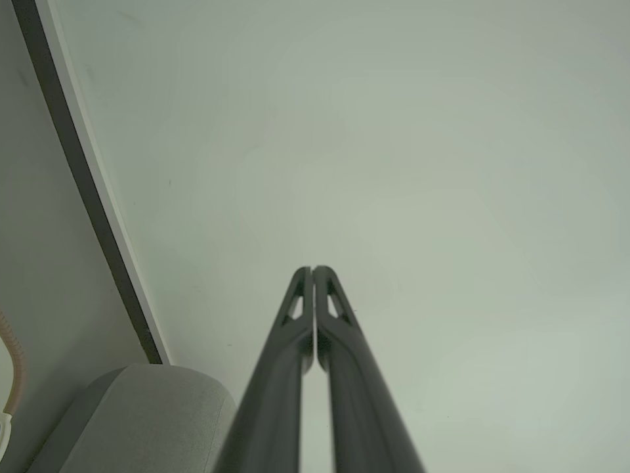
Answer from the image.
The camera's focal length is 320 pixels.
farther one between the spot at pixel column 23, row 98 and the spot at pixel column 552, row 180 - the spot at pixel column 552, row 180
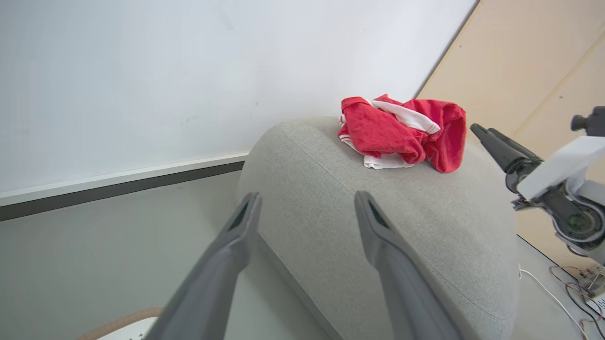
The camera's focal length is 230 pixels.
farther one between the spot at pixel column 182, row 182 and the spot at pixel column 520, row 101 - the spot at pixel column 520, row 101
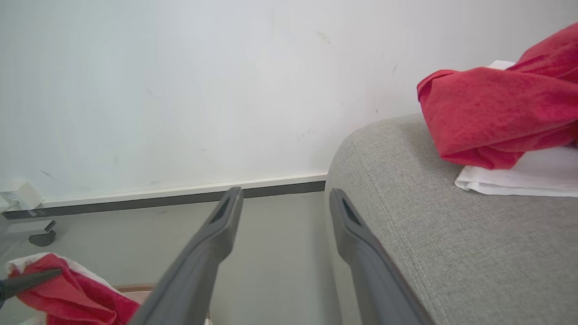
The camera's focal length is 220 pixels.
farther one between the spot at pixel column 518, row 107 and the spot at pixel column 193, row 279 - the spot at pixel column 518, row 107
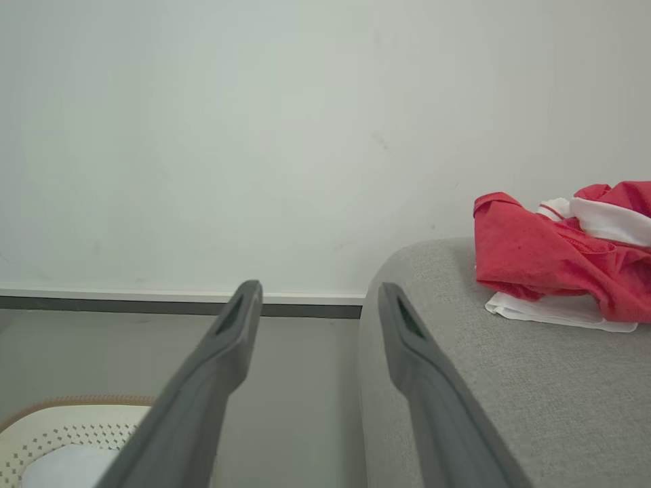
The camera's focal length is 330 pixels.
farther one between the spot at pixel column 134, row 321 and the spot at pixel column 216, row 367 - the spot at pixel column 134, row 321
